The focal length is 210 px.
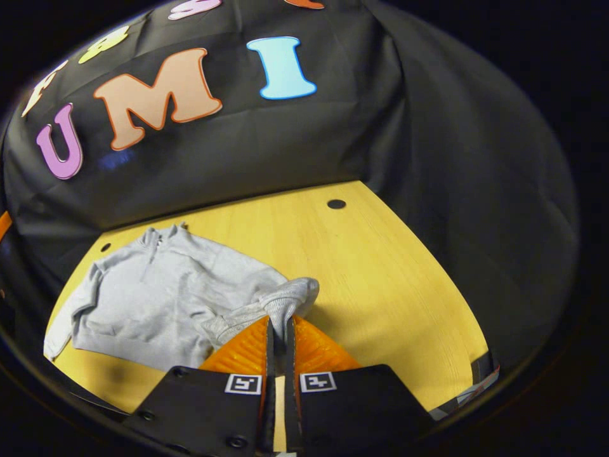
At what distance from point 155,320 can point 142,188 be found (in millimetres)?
499

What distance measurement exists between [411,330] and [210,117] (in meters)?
0.72

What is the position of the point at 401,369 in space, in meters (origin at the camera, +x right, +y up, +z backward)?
(0.150, -0.224, -0.199)

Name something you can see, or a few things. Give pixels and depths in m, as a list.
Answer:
- grey sweatshirt (156, 298): 0.310 m
- yellow table (378, 285): 0.338 m
- grey sleeve (283, 298): 0.144 m

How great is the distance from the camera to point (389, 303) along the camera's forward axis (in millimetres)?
303

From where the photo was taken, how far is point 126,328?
238mm

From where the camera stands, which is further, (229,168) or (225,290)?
(229,168)

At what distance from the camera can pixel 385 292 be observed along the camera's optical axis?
1.061 feet

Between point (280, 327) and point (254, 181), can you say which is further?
point (254, 181)

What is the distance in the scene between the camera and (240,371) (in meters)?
0.06

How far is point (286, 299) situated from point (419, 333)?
0.26 meters

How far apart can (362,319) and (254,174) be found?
1.741 feet

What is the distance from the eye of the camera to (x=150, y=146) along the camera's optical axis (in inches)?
16.97

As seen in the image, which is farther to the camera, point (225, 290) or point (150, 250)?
point (150, 250)

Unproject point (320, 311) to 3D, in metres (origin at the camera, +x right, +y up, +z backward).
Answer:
(0.029, -0.154, -0.308)

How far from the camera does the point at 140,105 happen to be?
331mm

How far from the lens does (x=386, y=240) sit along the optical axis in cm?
43.4

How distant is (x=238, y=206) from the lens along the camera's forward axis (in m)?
0.63
